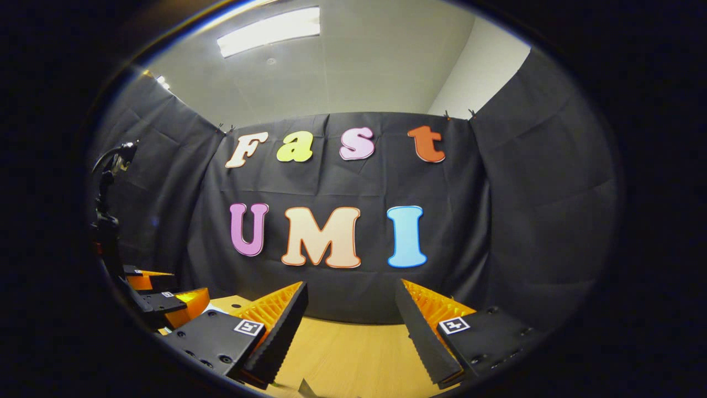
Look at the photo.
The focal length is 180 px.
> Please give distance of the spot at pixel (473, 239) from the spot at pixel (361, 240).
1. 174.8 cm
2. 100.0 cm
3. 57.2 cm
3
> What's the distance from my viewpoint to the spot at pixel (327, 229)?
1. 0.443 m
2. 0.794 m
2
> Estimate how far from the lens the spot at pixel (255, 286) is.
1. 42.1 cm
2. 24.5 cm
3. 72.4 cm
3
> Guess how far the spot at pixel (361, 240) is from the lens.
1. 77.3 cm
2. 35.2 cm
1
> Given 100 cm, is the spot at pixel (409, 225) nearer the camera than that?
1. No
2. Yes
2
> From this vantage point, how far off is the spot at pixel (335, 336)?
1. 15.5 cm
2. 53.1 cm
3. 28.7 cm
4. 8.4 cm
2
